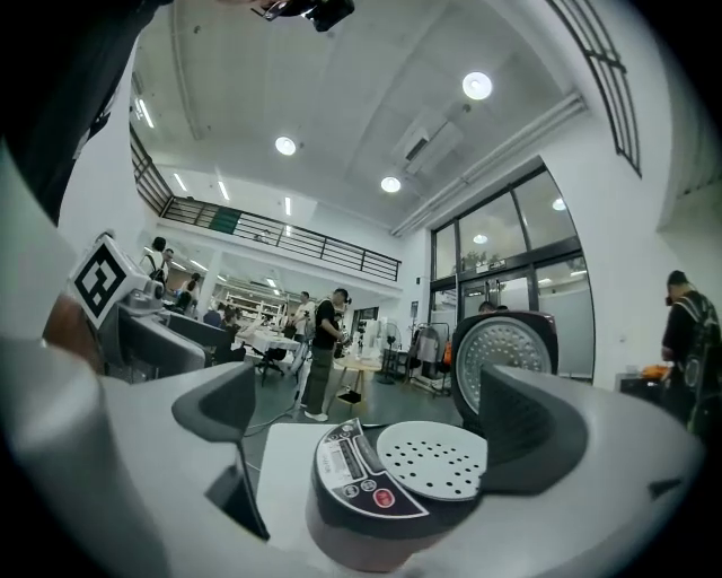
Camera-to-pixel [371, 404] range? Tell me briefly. Looks like 2.36 m.
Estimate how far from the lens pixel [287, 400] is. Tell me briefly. Looks like 1.94 m.
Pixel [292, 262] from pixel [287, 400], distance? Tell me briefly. roughly 3.28 m
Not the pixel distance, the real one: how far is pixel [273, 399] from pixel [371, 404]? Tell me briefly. Best guess: 1.47 m.
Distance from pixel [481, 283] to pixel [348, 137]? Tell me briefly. It comes to 4.67 m.
